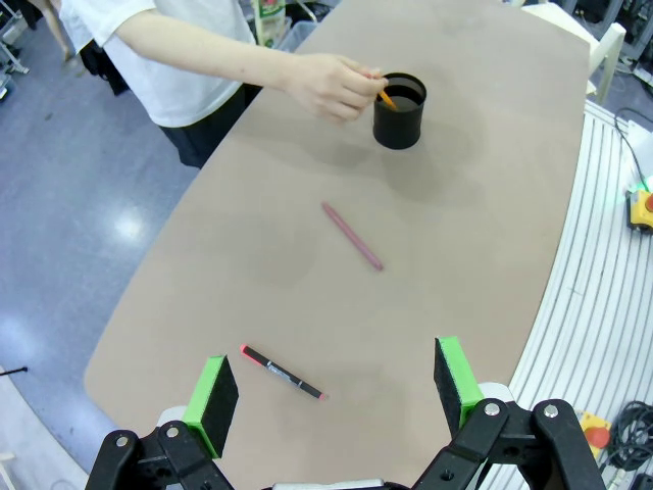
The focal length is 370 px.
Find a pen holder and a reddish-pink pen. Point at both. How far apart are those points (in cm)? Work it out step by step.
Pen holder: at (398, 128), depth ≈ 54.7 cm
Reddish-pink pen: at (328, 208), depth ≈ 57.8 cm
Difference across the image ≈ 16.6 cm
Depth difference = 57.8 − 54.7 = 3.1 cm
Total distance = √(difference across the image² + depth difference²) = √(16.6² + 3.1²) = 16.9 cm
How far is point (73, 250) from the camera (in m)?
1.763
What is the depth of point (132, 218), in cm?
176.6
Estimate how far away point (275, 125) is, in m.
0.647
